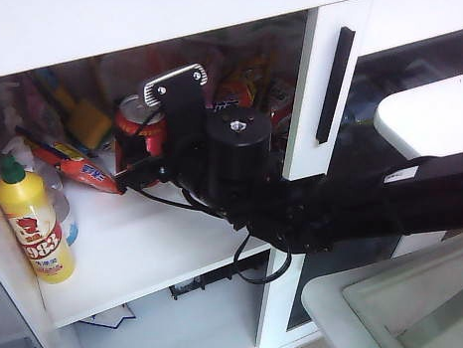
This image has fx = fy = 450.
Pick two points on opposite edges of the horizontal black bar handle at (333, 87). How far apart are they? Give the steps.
Real span ~ 15.0 cm
Opposite edges: (321, 142), (348, 28)
Apparent span = sqrt((348 - 321)**2 + (142 - 28)**2) = 117 px
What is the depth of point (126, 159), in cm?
50.0
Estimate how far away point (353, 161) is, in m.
0.686
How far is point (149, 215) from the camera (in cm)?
82.2
